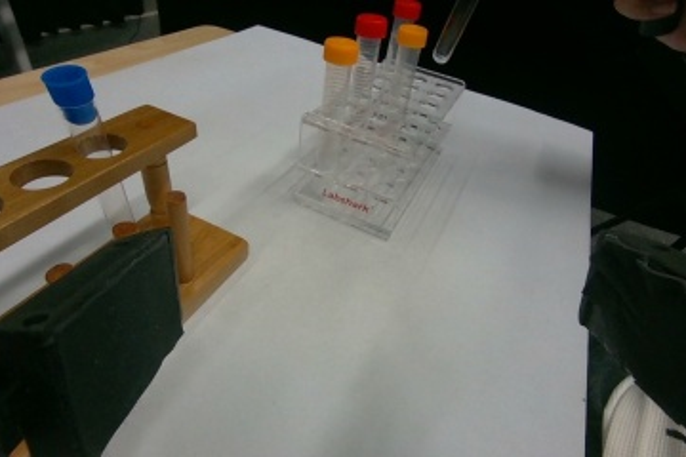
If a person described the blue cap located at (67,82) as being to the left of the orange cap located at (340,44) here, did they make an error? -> no
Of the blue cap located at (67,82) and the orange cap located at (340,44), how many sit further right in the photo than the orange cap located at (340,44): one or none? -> none
